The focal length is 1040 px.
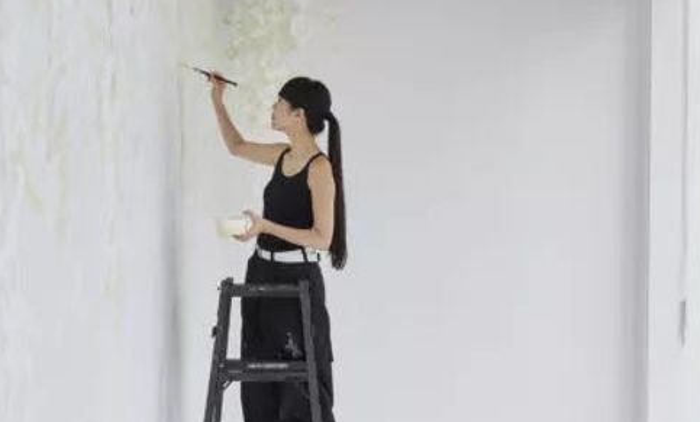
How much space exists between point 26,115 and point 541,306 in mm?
3745

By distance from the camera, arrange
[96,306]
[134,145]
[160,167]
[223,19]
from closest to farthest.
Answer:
[96,306] → [134,145] → [160,167] → [223,19]

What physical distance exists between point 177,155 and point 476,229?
206cm

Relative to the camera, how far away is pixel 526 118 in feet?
16.1

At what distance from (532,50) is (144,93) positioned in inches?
110

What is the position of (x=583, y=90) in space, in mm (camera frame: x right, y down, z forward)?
(1080, -556, 4938)

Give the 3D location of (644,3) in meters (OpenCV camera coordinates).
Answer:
(1.35, -0.95, 4.93)

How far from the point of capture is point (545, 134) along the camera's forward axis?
194 inches

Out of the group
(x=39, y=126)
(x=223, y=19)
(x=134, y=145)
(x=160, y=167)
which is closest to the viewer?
(x=39, y=126)

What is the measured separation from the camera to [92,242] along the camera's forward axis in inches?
75.8

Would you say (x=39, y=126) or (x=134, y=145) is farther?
(x=134, y=145)

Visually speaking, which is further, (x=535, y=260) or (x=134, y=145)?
(x=535, y=260)

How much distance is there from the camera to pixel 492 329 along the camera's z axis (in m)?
4.89

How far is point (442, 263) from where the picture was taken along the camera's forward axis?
4.89 m

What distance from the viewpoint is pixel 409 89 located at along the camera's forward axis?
490cm

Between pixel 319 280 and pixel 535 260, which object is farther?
pixel 535 260

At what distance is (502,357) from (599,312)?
498 mm

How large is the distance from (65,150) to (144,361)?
1.02m

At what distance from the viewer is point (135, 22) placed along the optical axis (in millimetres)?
2408

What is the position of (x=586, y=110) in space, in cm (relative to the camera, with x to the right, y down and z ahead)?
(109, -46, 493)

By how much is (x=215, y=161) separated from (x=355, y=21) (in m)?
1.12

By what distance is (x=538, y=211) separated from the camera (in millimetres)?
4914

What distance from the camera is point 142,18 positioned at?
2.51 metres
